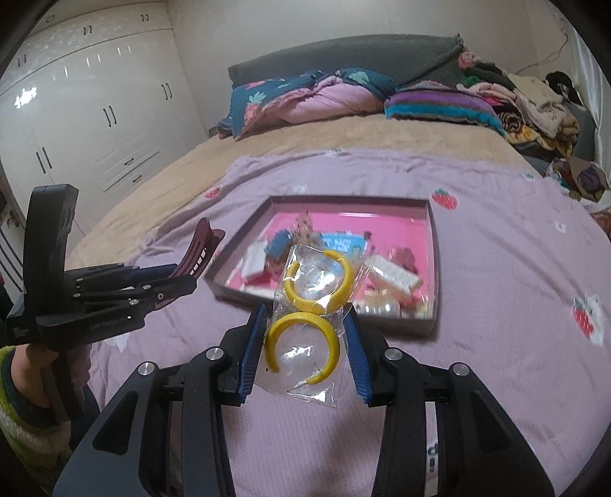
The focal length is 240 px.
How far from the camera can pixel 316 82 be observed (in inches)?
43.76

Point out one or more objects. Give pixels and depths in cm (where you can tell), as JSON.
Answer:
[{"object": "wardrobe", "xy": [88, 115]}, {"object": "pink-lined tray", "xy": [428, 214], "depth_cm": 33.5}]

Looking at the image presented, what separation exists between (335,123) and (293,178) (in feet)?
2.30

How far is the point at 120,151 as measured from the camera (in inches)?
62.50

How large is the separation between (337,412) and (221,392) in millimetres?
173

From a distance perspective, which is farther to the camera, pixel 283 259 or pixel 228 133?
pixel 228 133

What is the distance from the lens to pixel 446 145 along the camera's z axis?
2.031ft

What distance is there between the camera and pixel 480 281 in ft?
0.79

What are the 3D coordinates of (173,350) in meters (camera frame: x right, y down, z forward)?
(-0.179, 0.137, 0.267)

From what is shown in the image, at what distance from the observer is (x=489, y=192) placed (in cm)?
36.9

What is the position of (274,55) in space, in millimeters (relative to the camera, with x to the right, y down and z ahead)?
(-265, -1821, 1606)

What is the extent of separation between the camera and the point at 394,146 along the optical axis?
2.154ft

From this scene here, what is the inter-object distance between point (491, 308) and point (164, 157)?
2789 millimetres

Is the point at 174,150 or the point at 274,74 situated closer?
the point at 274,74

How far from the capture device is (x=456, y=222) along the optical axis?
33.2 centimetres

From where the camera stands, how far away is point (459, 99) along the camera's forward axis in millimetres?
754

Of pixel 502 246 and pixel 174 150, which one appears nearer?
pixel 502 246

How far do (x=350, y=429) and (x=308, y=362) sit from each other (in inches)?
5.15
